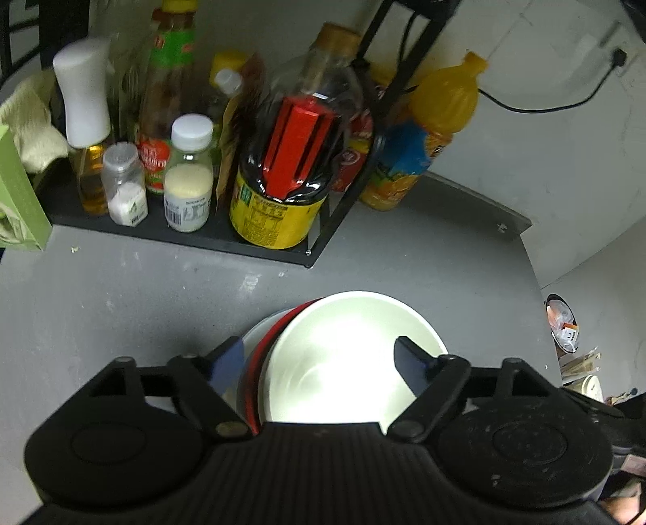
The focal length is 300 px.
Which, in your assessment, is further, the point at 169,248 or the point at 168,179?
the point at 169,248

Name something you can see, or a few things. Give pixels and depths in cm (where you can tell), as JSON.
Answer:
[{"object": "white plate", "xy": [252, 335]}, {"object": "white bowl", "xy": [351, 355]}, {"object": "grey counter", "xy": [121, 299], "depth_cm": 26.2}, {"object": "black wire rack", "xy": [202, 242]}, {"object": "big dark soy bottle", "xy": [291, 170], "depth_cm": 24.0}, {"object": "green box", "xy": [16, 194]}]

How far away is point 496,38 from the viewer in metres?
0.27

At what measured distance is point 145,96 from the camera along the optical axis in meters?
0.21

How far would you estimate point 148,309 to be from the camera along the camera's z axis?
27.0 cm

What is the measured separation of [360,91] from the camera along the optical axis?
22.0 centimetres

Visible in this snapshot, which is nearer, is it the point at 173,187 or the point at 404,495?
the point at 404,495

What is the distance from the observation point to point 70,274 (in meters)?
0.24

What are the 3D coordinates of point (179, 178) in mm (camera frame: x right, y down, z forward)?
(-140, -88, 261)

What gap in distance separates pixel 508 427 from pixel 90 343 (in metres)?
0.33

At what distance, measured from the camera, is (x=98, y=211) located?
0.899 feet

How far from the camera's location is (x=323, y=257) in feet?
1.26

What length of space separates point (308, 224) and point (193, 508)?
295 mm

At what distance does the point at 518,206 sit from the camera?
1.931 ft

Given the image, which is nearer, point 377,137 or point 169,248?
point 377,137

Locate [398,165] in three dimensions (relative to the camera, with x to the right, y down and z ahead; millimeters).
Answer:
(104, -141, 388)

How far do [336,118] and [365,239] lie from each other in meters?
0.22

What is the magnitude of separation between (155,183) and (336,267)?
0.24 m
